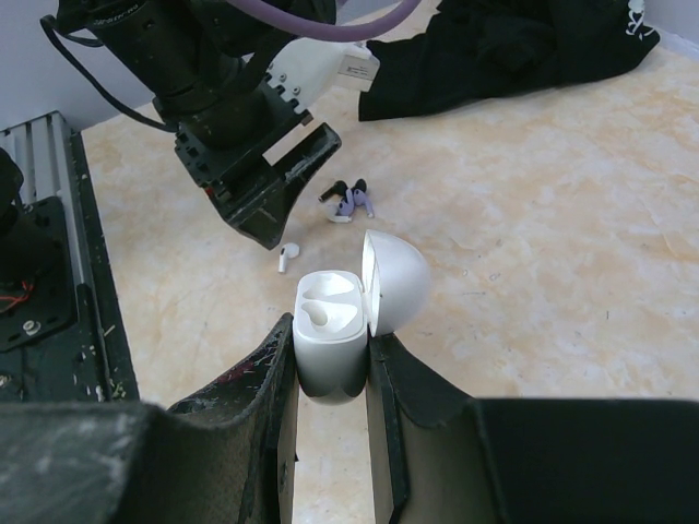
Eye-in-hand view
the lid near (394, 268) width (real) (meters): 0.020
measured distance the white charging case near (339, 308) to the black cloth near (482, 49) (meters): 0.449
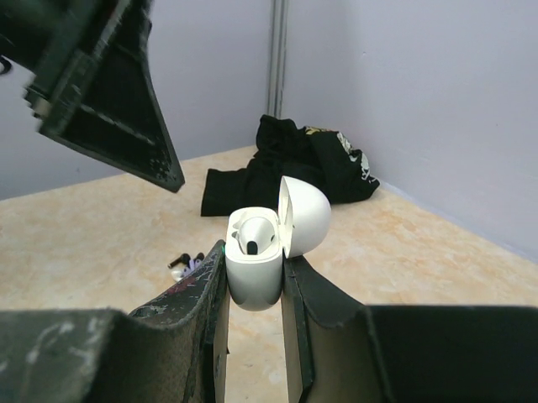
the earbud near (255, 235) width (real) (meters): 0.014
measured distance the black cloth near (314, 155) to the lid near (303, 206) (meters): 0.546
